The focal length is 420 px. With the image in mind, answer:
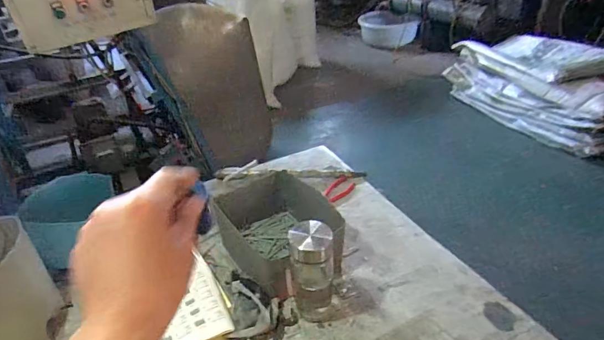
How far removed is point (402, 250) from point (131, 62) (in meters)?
1.607

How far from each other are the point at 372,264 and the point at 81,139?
191.6 centimetres

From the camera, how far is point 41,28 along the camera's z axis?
4.126 ft

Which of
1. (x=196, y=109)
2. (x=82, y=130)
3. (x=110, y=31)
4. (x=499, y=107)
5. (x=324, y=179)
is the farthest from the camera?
(x=499, y=107)

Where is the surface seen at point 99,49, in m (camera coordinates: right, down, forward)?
(-0.870, -0.516, 1.734)

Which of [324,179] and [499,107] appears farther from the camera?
[499,107]

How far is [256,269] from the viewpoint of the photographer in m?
0.746

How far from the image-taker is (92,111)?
7.127 feet

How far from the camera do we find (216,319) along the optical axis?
0.690m

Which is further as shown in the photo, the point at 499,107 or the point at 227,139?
the point at 499,107

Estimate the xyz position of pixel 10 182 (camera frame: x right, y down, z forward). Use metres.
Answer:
(-1.352, 0.055, 1.786)

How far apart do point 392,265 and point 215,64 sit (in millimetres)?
1264

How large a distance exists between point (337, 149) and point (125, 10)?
1.824 meters

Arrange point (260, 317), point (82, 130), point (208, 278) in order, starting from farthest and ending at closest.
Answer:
point (82, 130) → point (208, 278) → point (260, 317)

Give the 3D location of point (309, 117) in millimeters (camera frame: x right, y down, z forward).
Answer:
(33, -329, 2725)

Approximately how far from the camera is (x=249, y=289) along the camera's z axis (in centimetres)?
73.7

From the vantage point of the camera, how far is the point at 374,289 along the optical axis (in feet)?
2.592

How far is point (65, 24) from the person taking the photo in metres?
1.270

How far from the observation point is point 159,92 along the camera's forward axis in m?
1.709

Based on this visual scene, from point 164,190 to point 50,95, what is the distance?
2.279 meters

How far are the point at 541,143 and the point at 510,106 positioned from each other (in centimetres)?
27.3

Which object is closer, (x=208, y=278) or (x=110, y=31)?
(x=208, y=278)

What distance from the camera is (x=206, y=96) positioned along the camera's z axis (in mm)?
1805
